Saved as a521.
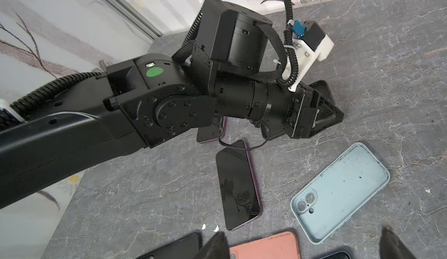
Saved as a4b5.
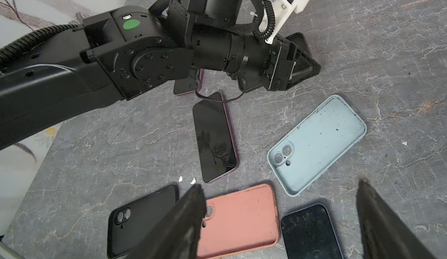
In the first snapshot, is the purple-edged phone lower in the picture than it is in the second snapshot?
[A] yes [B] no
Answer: A
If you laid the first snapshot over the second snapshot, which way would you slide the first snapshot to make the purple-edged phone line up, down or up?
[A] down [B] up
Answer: B
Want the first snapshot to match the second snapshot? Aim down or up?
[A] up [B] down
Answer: B
